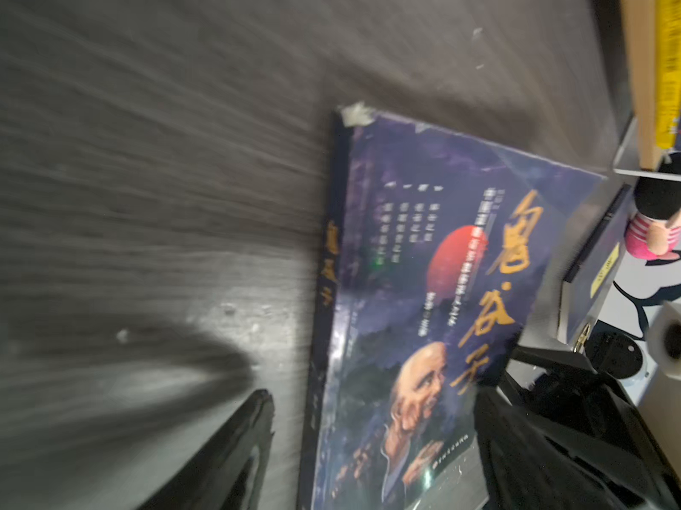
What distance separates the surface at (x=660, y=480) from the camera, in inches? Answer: 5.0in
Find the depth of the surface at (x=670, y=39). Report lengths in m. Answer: 0.131m
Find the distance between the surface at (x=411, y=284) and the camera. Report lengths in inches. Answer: 4.5in
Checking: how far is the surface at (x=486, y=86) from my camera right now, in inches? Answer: 4.8in
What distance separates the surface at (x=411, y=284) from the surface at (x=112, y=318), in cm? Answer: 9.2cm
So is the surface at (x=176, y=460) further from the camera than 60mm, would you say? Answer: yes
